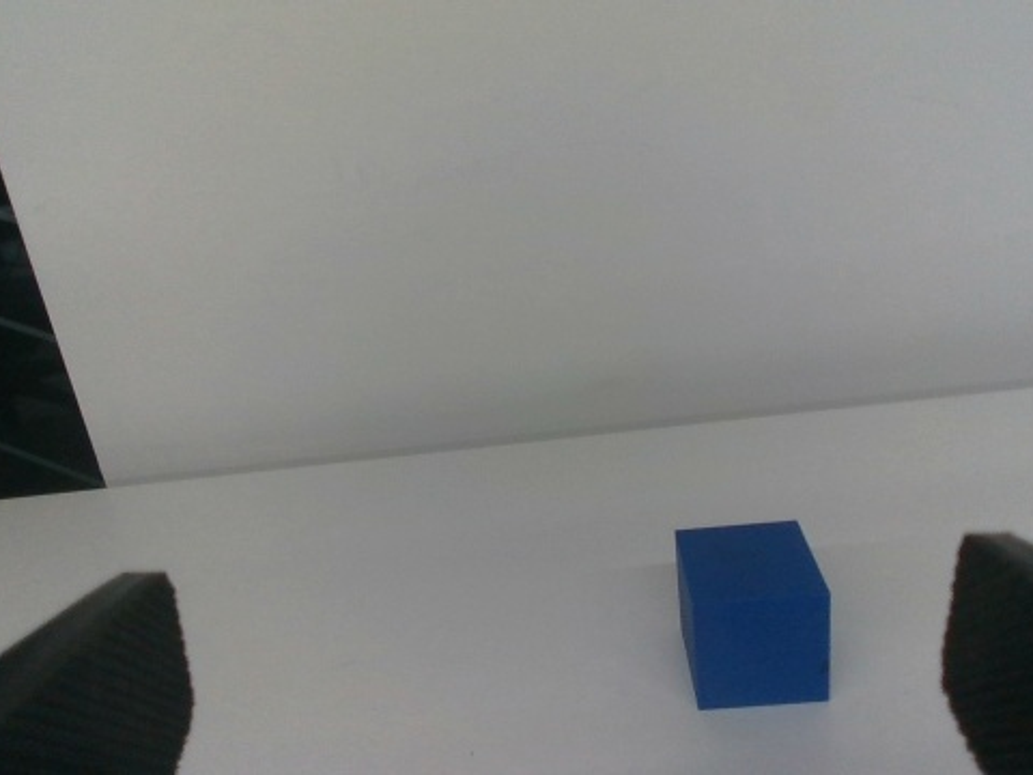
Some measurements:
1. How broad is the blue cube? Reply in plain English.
5.3 cm
